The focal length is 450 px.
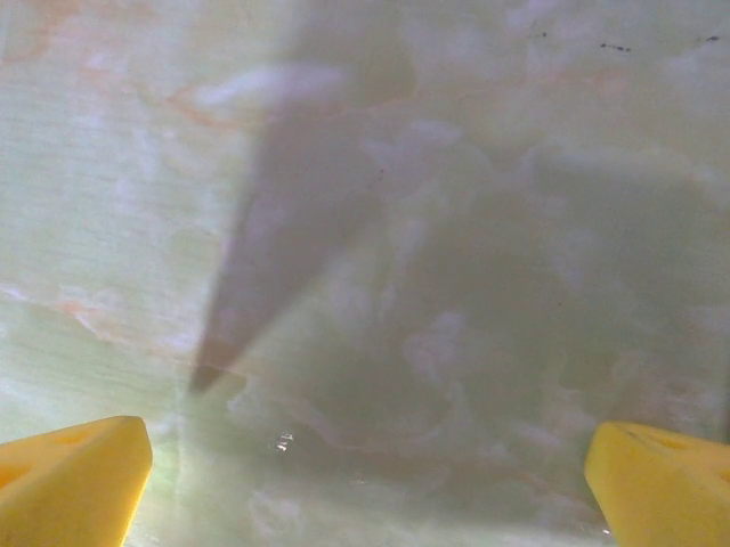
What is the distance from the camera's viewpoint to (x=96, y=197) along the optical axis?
9.5 cm

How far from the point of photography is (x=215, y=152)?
0.092 metres

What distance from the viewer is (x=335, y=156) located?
0.296 ft

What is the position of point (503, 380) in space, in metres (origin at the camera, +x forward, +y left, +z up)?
(0.092, -0.029, -0.022)

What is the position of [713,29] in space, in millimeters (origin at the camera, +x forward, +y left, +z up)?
(82, -64, 45)

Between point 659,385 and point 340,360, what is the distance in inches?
2.57

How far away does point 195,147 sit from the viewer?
92mm

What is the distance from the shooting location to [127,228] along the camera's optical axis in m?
0.096

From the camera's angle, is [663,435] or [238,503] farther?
[238,503]

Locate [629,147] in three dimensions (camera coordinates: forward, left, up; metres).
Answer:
(0.085, -0.051, 0.024)

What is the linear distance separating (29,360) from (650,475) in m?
0.128

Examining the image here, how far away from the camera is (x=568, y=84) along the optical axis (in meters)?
0.085

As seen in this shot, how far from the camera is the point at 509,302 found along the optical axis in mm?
91

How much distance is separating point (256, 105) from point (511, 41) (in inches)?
2.02

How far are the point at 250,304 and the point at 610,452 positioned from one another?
7.7 cm

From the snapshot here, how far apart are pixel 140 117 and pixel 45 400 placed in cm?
6.8

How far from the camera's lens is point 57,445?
2.90 inches

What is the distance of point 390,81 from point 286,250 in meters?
0.040

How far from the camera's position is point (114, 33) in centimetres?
9.1
